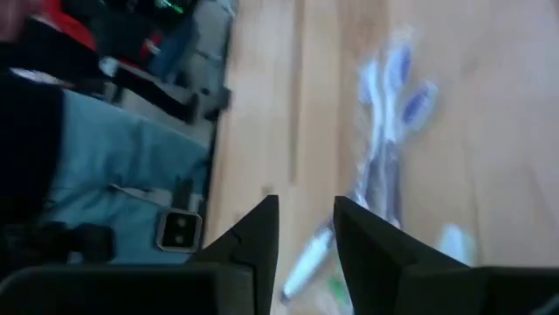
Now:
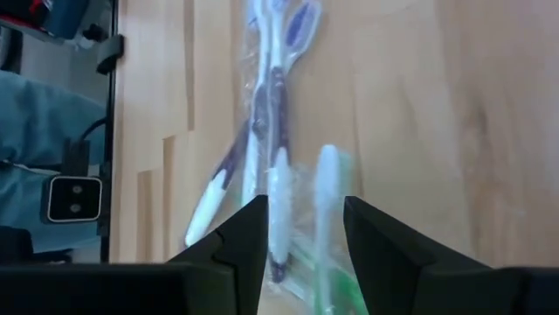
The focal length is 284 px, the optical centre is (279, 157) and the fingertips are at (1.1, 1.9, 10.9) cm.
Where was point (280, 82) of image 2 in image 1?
[394, 156]
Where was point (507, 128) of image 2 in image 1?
out of view
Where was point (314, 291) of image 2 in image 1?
out of view
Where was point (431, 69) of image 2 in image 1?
out of view
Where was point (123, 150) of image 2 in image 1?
[221, 191]
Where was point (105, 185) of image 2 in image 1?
[202, 220]
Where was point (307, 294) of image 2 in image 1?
out of view
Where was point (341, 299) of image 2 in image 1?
out of view
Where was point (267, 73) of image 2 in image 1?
[382, 146]
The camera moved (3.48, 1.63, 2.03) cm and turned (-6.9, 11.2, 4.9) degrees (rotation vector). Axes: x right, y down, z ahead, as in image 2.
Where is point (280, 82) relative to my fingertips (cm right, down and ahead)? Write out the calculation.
Match in image 1: (394, 156)
Lens distortion: small
Corrected for the turn = (394, 156) rotated by (6.9, -11.2, -4.9) degrees = (332, 115)
Parallax in x = 332 - 280 = 52 px
Pixels from centre = 332 - 279 = 53 px
Depth = (focal length * move right - pixels from centre * move ahead) / parallax = (284 * 3.48 - 53 * 2.03) / 52 = (988.32 - 107.59) / 52 = 880.73 / 52 = 16.9 cm
Right of the camera = (x - centre x) * depth / focal length = (280 - 279) * 16.9 / 284 = 0.1 cm
Down from the camera = (y - centre y) * depth / focal length = (82 - 157) * 16.9 / 284 = -4.5 cm
From the fingertips = (right, down, depth) - fingertips = (0.1, -4.5, 16.9) - (1.1, 1.9, 10.9) = (-1.0, -6.4, 6.0) cm
Is that point where the fingertips would close? no
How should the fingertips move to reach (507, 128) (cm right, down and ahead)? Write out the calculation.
Match in image 1: out of view, so can't triangulate
Depth ~ 11.2 cm
Right of the camera = (x - centre x) * depth / focal length = (507 - 279) * 11.2 / 284 = 9.0 cm
Down from the camera = (y - centre y) * depth / focal length = (128 - 157) * 11.2 / 284 = -1.1 cm
From the fingertips = (right, down, depth) - fingertips = (9.0, -1.1, 11.2) - (1.1, 1.9, 10.9) = (7.9, -3.0, 0.3) cm
Is that point where the fingertips would close? no
